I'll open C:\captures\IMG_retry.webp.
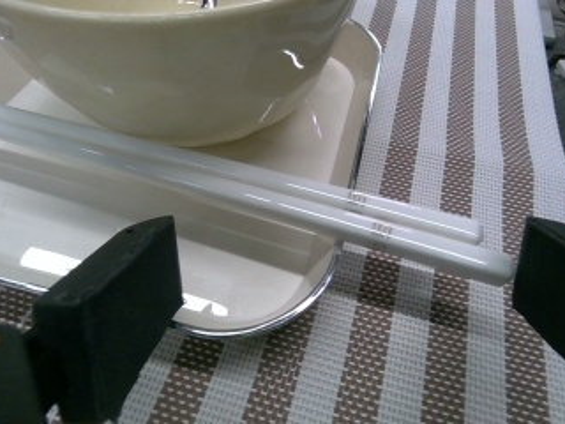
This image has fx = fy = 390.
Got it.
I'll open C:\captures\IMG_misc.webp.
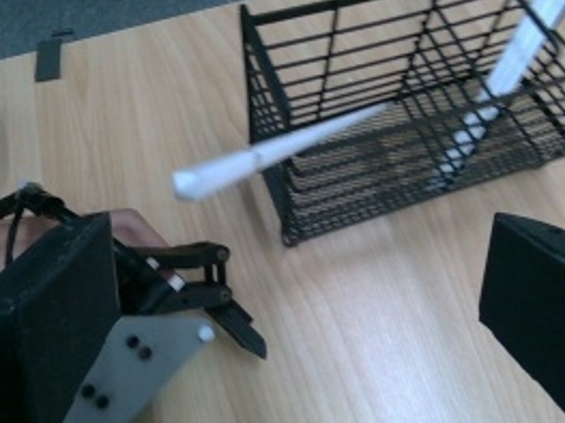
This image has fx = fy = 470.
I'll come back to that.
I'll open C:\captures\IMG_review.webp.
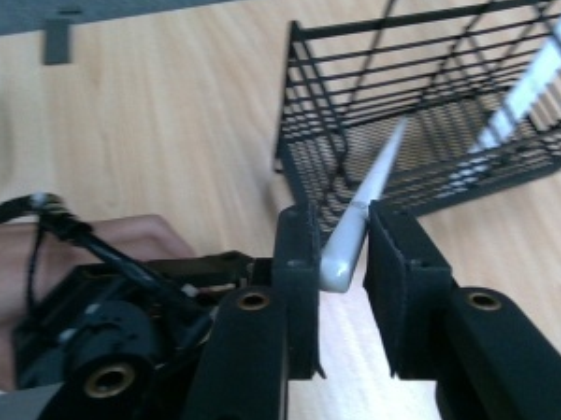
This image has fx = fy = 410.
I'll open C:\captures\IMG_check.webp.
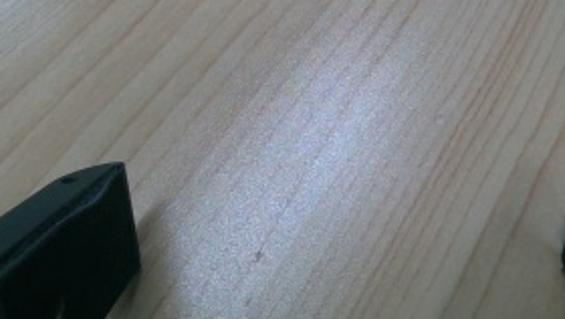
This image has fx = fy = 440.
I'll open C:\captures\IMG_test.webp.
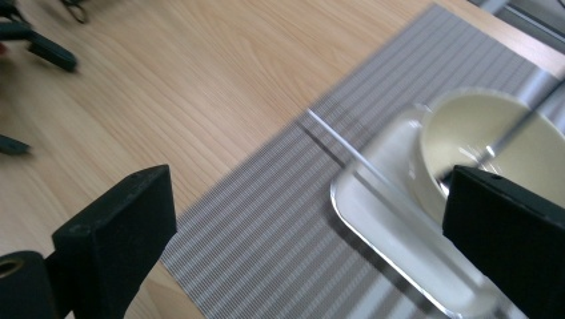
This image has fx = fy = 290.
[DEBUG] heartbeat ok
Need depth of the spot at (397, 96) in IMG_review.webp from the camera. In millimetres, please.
About 334 mm.

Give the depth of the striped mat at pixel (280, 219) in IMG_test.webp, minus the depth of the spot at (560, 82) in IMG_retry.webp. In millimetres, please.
-864 mm.

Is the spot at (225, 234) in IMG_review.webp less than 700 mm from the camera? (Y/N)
Y.

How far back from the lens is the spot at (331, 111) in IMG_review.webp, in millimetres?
About 152 mm.

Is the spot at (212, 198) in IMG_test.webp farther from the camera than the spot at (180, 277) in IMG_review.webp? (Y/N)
Y.

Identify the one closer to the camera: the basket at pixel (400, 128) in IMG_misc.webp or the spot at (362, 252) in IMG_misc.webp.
The basket at pixel (400, 128) in IMG_misc.webp.

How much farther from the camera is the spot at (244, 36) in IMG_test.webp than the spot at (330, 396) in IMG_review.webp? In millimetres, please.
84 mm.

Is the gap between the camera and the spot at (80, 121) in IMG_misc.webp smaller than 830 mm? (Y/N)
Y.

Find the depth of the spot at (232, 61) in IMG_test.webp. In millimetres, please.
About 318 mm.

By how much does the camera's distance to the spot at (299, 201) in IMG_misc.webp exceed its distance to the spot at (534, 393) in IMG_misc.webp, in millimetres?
About 52 mm.

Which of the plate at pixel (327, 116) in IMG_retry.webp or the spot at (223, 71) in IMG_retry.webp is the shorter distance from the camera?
The spot at (223, 71) in IMG_retry.webp.

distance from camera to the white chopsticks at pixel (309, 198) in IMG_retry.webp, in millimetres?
About 112 mm.

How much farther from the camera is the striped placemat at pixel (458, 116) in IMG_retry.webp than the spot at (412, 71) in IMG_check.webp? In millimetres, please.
48 mm.

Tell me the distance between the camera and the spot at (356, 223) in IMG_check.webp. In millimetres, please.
About 98 mm.

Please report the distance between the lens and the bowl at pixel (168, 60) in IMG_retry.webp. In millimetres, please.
About 91 mm.

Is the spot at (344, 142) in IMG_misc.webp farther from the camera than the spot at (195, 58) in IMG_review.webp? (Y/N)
N.

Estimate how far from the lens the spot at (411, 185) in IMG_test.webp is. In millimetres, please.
About 237 mm.

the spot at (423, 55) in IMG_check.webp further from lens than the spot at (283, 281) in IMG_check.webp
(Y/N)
Y.

